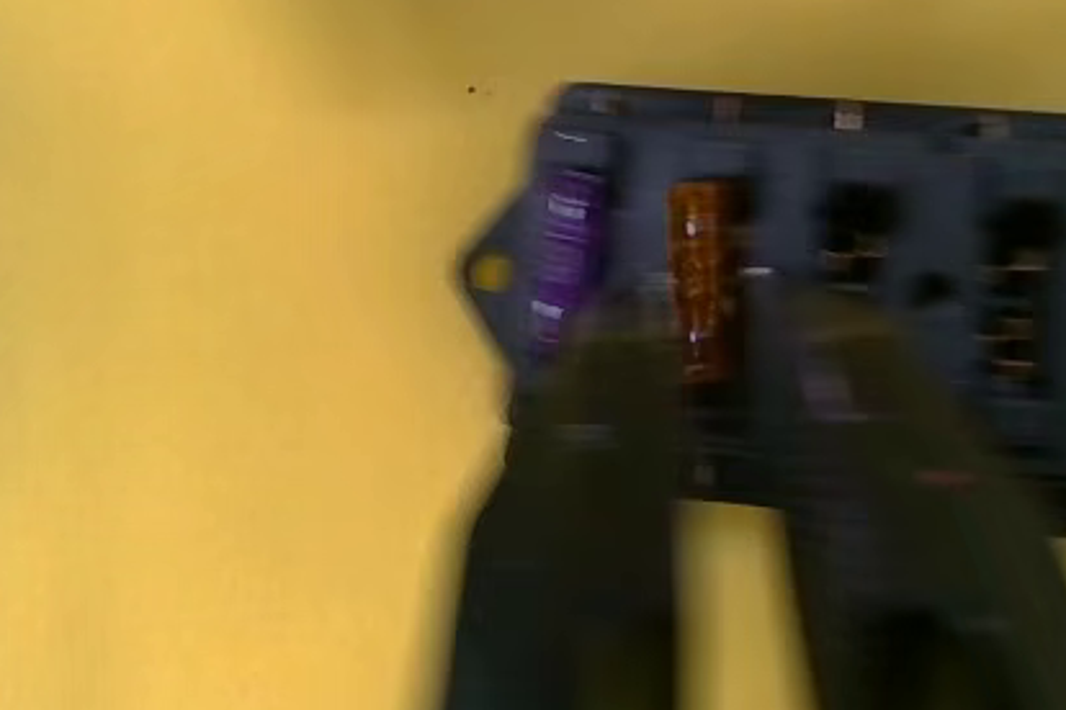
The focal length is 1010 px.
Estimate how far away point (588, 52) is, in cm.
13.5
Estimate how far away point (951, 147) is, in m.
0.105
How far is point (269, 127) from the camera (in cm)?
13.7
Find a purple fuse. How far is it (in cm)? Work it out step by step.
Pixel: (572, 199)
Edge pixels: (562, 332), (576, 171)
Apparent size = √((576 − 562)² + (332 − 171)²) = 162 px
True size ≈ 1.8 cm
Distance = focal length × true size / apparent size = 1010 × 1.8 / 162 = 11.2 cm
